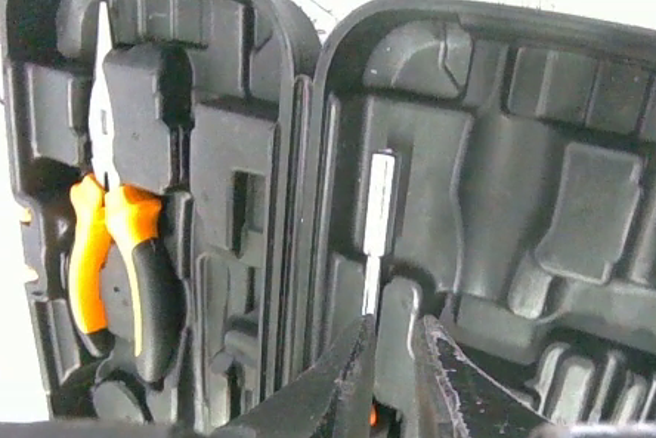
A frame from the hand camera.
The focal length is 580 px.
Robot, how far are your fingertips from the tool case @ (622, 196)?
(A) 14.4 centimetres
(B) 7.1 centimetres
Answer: (B)
